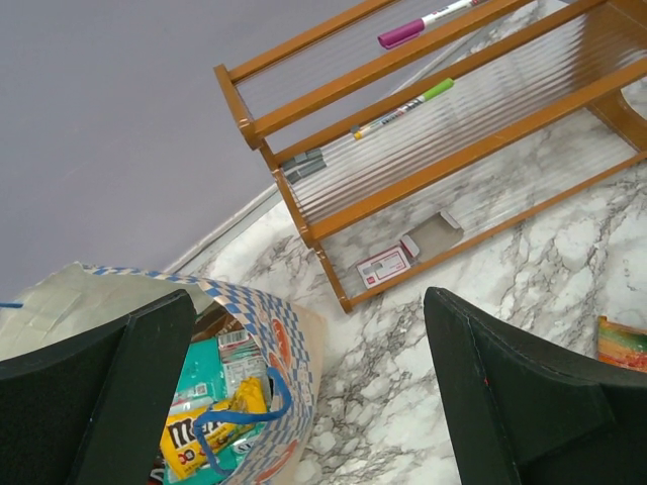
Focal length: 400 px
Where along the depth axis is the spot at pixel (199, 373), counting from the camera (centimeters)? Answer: roughly 45.8cm
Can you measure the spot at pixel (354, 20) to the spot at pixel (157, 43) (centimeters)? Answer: roughly 22.5cm
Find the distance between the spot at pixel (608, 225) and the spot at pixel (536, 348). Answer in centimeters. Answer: roughly 55.4cm
